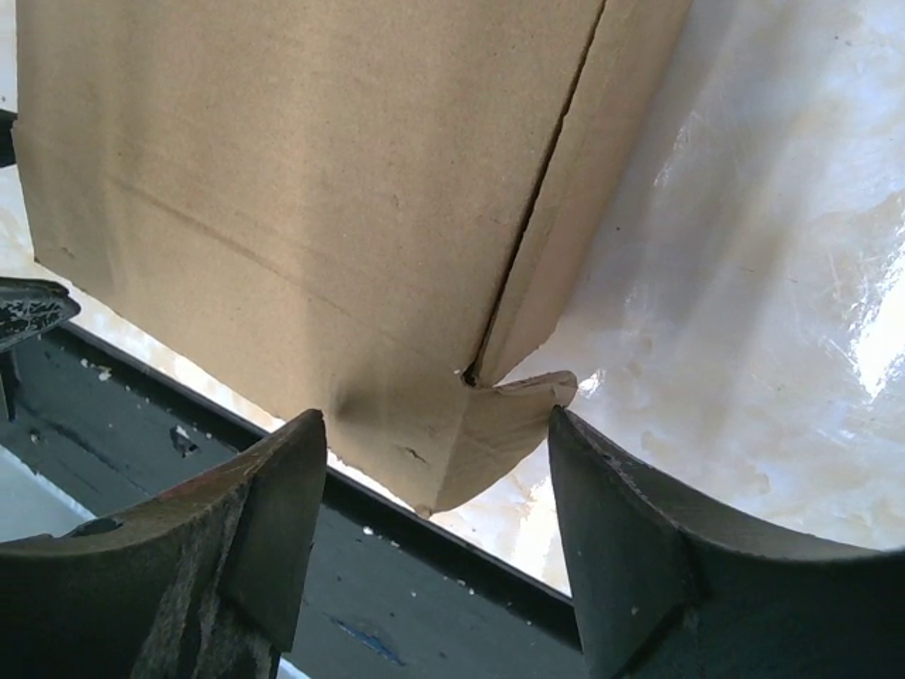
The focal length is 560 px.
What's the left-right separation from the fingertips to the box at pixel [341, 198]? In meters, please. 0.02 meters left
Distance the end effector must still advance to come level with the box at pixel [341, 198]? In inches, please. about 1 inch
